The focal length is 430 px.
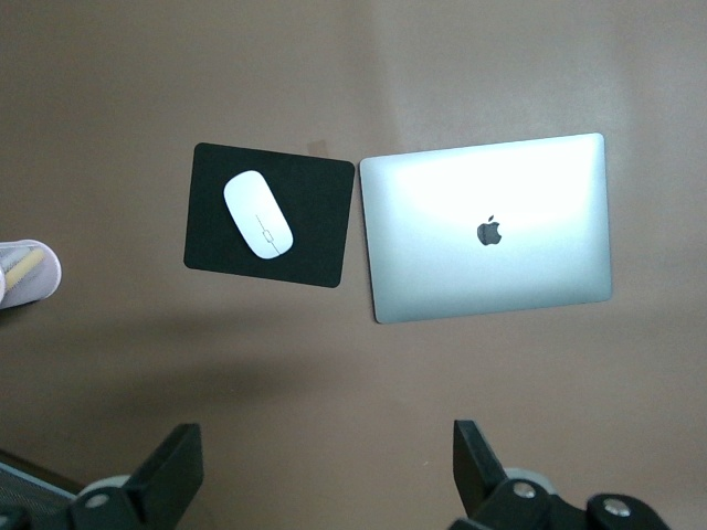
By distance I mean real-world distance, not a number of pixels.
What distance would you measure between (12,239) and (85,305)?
0.419ft

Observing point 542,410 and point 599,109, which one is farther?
point 542,410

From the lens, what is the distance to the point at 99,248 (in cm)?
55.9

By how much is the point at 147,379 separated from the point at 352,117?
1.443 feet

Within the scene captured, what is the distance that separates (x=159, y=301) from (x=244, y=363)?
0.139 m

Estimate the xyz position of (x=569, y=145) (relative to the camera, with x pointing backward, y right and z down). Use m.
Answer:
(-0.528, 0.264, -0.155)

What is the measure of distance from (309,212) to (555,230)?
311 millimetres

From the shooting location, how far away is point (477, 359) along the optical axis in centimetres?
56.1

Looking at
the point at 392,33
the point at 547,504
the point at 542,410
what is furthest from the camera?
the point at 542,410

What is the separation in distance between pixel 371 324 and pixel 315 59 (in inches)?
13.44

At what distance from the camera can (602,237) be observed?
537 millimetres

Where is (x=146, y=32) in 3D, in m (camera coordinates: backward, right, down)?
(-0.530, -0.263, -0.297)

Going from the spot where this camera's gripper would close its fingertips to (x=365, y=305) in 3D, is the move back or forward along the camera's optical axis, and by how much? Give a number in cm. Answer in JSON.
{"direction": "forward", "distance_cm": 39.3}

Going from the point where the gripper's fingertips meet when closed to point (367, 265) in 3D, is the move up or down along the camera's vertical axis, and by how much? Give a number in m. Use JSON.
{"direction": "up", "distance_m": 0.068}

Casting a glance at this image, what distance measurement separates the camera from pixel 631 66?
520 mm

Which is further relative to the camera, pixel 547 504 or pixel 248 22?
pixel 248 22

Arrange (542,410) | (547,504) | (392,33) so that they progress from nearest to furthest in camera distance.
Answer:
(547,504) < (392,33) < (542,410)

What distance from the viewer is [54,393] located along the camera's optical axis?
1.904ft

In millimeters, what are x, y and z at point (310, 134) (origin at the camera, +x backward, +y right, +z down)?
(-538, -58, -171)

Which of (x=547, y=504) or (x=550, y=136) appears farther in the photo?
(x=550, y=136)

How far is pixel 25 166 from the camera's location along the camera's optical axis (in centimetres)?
55.0

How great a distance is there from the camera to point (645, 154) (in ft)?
1.737

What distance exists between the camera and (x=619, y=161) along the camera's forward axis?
1.744 feet

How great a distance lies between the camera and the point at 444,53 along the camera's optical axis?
52.4 cm

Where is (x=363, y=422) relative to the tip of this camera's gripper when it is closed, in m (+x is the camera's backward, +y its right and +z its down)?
(-0.409, 0.020, 0.143)

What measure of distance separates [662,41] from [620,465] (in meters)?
0.544

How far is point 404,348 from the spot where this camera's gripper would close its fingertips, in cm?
40.7
